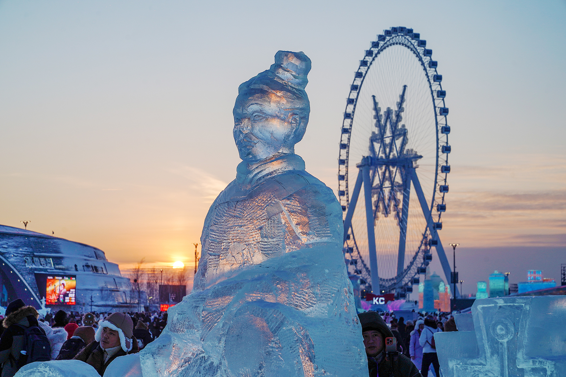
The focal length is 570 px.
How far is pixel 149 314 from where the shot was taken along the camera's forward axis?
27.4 metres

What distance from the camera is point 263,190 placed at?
1783 millimetres

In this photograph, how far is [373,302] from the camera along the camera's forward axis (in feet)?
112

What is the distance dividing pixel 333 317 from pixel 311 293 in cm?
10

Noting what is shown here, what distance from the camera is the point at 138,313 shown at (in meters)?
24.5

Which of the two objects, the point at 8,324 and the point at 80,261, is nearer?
the point at 8,324

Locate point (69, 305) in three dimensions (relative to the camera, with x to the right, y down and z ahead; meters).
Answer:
(-17.05, 9.37, 45.38)

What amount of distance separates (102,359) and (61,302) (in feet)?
147

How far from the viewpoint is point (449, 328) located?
5391 mm

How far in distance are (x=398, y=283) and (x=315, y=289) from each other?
36.0m

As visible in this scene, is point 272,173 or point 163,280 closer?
point 272,173

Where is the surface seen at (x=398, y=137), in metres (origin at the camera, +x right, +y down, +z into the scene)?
(6.43, -2.83, 31.62)

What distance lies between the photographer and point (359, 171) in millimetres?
32406

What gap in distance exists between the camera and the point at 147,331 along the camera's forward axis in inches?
311

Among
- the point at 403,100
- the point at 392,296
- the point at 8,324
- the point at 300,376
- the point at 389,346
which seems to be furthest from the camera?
the point at 392,296

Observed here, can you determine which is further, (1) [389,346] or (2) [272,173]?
(1) [389,346]

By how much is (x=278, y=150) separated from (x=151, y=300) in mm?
72186

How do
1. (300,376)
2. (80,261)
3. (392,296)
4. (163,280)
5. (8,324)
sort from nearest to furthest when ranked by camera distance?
1. (300,376)
2. (8,324)
3. (392,296)
4. (80,261)
5. (163,280)

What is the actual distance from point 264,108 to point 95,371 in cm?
99

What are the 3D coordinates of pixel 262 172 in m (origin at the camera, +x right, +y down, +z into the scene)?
(-0.07, -0.05, 1.87)

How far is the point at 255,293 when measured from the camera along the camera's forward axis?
1592 mm

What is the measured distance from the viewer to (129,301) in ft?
182

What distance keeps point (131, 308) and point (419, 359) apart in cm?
4665
